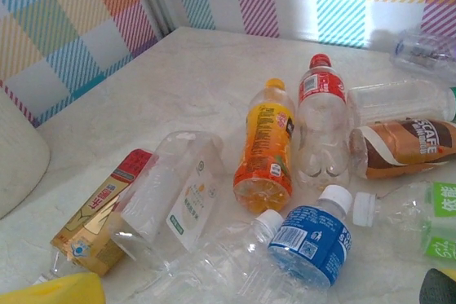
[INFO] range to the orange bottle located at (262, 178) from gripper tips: 23 centimeters
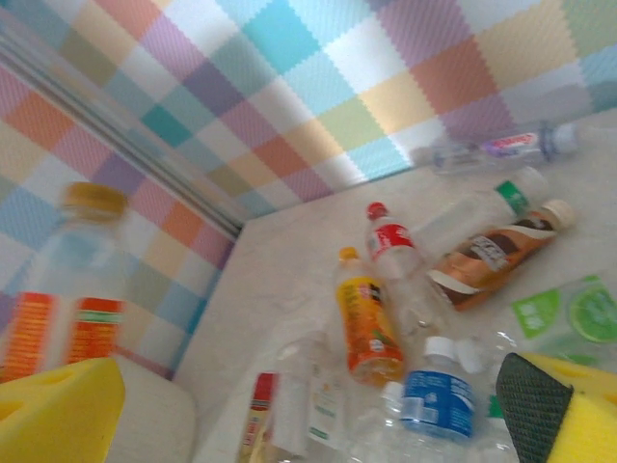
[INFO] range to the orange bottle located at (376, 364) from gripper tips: 35 centimeters
